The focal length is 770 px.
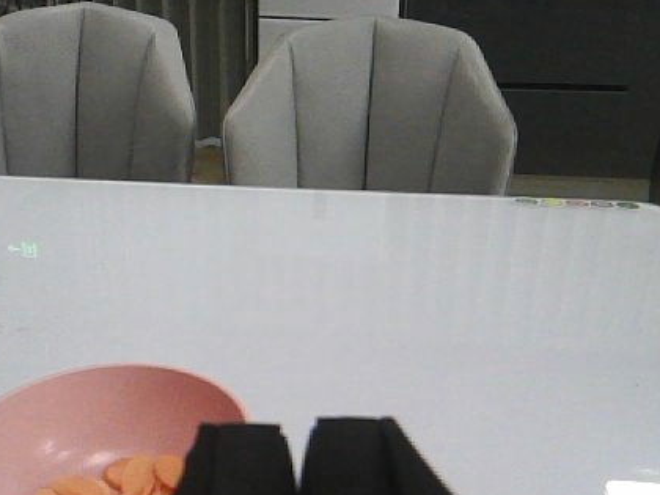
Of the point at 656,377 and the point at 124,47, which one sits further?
the point at 124,47

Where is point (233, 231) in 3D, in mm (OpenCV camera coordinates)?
(-98, -16, 782)

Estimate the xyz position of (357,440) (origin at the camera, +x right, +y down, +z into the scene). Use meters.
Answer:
(0.004, 0.029, 0.116)

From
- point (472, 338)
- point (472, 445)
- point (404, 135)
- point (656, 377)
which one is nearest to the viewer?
point (472, 445)

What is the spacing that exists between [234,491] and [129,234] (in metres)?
0.689

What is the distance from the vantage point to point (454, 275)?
69.9 centimetres

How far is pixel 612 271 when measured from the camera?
72.7cm

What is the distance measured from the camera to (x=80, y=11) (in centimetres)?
141.3

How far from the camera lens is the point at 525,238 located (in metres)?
0.796

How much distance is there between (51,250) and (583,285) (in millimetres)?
484

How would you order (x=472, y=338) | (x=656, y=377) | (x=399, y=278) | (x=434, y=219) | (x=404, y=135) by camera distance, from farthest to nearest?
(x=404, y=135)
(x=434, y=219)
(x=399, y=278)
(x=472, y=338)
(x=656, y=377)

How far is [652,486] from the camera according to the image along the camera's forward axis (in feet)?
1.433

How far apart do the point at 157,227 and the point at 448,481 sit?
0.455 metres

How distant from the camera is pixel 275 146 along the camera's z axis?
131.1cm

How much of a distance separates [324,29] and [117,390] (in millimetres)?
1062

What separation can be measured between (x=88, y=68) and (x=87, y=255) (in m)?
0.792

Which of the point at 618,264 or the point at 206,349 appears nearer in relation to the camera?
the point at 206,349

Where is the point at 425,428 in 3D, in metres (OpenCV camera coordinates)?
(0.058, 0.110, 0.474)

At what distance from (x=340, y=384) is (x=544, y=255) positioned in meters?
0.322

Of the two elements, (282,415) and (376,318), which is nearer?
(282,415)

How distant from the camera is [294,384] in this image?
515mm

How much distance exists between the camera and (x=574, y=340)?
0.597 m

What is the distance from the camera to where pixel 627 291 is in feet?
2.254
